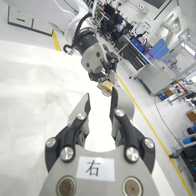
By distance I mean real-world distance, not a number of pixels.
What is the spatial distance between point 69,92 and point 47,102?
0.10 meters

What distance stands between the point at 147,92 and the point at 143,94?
0.46m

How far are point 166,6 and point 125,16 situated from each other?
2.50 metres

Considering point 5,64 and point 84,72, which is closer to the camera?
point 5,64

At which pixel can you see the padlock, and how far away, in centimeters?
(108,85), 19.5 centimeters

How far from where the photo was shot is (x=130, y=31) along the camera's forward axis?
403.5 cm

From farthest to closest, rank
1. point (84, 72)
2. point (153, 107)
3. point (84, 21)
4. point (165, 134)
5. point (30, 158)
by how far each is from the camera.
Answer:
point (153, 107) > point (165, 134) > point (84, 72) > point (30, 158) > point (84, 21)

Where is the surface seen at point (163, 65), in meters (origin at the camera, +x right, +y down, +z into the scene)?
(2.198, -1.072, 2.784)

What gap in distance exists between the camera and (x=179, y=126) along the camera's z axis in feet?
9.97

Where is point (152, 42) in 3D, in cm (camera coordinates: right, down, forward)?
(391.8, -391.4, 585.1)

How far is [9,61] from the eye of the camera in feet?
1.05

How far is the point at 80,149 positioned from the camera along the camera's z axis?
65 mm

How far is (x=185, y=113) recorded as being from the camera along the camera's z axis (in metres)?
4.53

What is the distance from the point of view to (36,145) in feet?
0.78

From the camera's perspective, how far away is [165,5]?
167.45 inches

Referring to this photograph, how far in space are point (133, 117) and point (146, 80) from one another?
196.9cm

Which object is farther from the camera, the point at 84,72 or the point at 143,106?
the point at 143,106

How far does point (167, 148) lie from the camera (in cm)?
188.7

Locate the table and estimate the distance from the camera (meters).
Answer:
(14, 78), 0.298 meters
